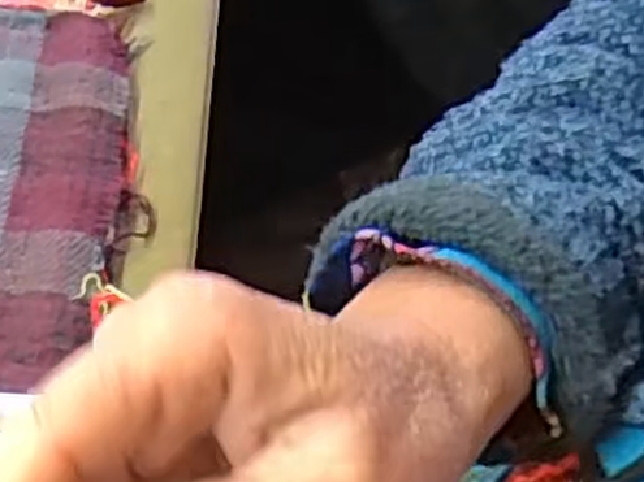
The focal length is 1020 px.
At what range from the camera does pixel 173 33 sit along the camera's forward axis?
1.552ft

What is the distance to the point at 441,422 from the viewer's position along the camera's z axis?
0.227 metres

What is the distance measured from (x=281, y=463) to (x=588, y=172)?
0.149 metres

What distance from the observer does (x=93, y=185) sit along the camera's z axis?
388mm

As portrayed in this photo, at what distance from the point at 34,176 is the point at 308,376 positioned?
219mm

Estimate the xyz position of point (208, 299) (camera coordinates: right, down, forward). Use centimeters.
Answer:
(-2.3, 1.2, 20.1)

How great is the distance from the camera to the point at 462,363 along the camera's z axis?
0.844ft

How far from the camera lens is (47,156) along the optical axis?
0.394m

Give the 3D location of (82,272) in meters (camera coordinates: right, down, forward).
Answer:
(-0.086, 0.011, 0.360)

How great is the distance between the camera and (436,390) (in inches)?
9.25

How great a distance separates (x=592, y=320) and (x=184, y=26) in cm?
26.7

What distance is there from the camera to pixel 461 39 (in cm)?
82.8

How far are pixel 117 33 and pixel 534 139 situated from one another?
0.221 m

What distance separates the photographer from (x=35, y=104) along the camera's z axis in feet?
1.354

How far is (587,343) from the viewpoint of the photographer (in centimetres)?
27.6

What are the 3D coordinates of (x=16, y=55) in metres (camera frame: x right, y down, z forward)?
(-0.134, -0.083, 0.431)

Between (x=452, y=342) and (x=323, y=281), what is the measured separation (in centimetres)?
5.3
